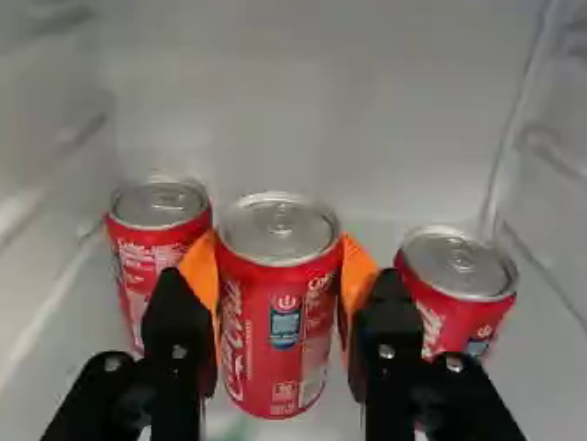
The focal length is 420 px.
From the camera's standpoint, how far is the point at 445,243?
22.1cm

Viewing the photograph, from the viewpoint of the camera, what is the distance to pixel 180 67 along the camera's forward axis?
35.6 cm

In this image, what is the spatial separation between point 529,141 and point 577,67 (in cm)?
7.4

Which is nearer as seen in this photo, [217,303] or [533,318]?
[217,303]

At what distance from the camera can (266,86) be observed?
366 millimetres

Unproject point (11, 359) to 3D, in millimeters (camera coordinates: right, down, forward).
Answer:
(-173, 85, 258)

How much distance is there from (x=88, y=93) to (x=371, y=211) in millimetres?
285

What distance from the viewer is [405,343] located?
131mm

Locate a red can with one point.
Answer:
[280,354]

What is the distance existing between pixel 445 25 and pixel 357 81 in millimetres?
84

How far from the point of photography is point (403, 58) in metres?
0.354

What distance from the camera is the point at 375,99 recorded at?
37.3 centimetres

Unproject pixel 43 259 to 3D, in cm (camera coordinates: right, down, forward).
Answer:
(-17.3, 2.7, 28.7)

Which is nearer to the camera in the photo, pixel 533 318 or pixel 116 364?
pixel 116 364

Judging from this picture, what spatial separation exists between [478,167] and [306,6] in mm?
225

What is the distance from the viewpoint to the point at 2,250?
9.59 inches

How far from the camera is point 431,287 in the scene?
19.5 cm

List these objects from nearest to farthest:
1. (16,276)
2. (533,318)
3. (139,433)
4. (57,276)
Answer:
(139,433)
(16,276)
(57,276)
(533,318)
